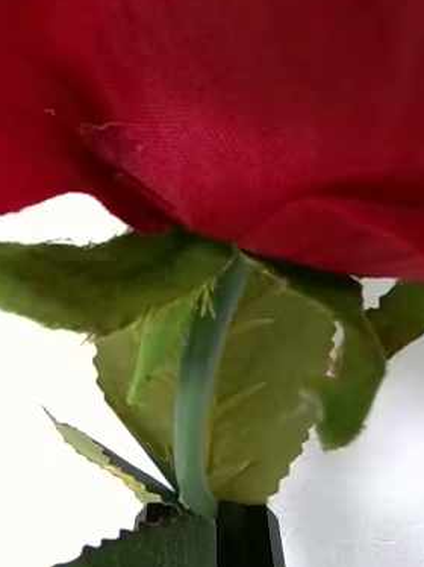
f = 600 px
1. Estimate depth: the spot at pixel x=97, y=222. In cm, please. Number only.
15.9
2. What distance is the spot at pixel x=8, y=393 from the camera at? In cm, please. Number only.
17.1
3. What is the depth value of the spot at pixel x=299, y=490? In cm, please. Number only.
16.1
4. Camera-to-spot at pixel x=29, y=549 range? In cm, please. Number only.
17.7
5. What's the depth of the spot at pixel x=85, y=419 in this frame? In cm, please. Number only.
16.8
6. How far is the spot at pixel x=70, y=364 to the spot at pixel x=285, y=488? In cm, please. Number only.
6.6
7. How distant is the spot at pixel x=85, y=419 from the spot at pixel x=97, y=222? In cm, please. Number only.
5.5
